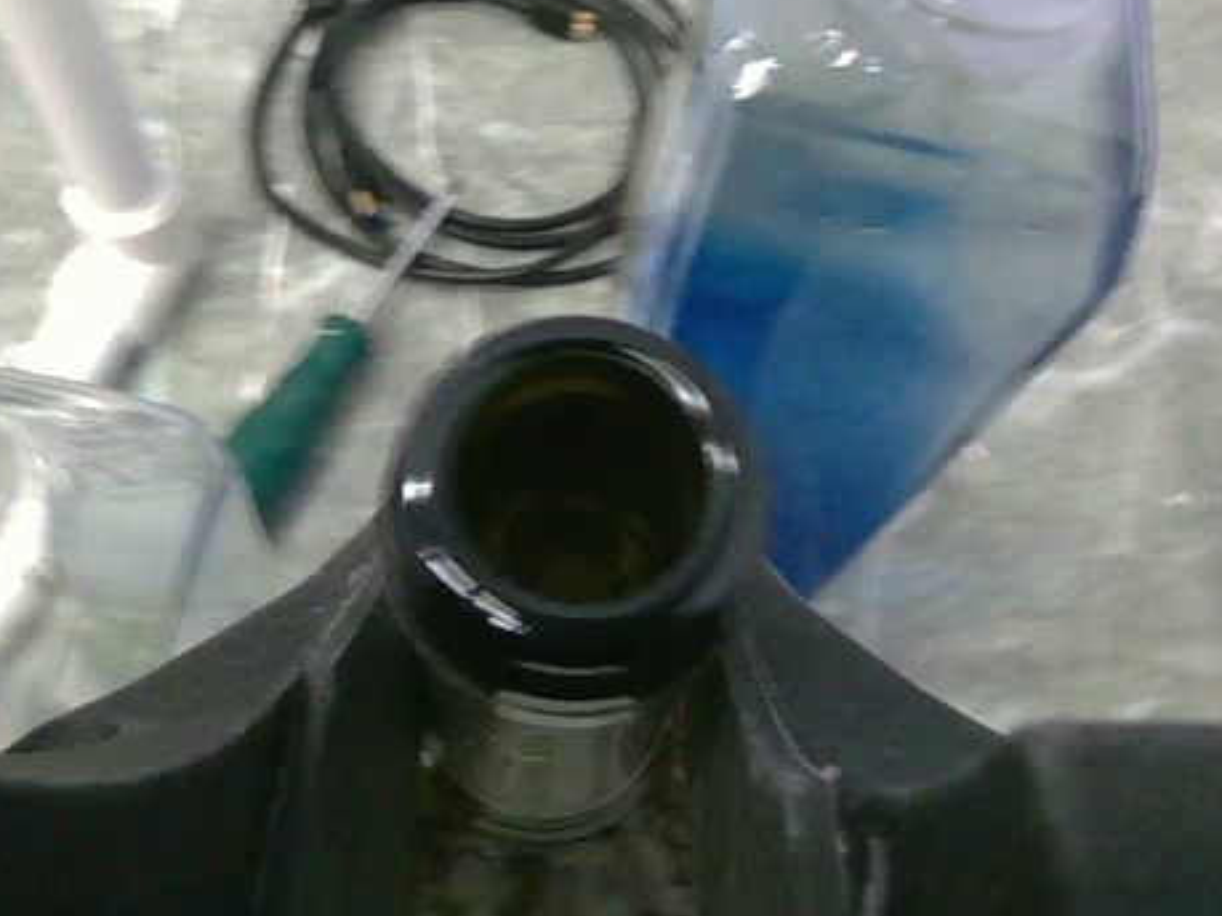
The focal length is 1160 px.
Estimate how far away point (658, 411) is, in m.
0.10
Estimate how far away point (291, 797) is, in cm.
7.8
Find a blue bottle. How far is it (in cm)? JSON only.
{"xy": [895, 177], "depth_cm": 13.2}
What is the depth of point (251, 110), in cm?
44.4
